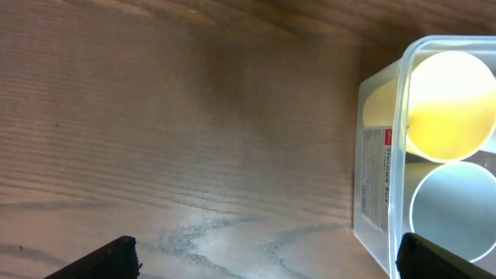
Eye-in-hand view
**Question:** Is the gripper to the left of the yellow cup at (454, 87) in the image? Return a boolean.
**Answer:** true

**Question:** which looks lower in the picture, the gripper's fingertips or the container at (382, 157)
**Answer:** the gripper's fingertips

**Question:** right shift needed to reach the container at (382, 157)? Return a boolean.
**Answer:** true

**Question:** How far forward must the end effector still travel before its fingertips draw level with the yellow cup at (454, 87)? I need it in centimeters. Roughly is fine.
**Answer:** 14

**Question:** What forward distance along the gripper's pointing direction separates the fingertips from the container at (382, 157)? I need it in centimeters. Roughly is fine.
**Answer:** 11

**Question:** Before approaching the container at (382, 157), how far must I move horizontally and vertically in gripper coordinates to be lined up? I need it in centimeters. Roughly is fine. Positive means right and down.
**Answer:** 9, 2

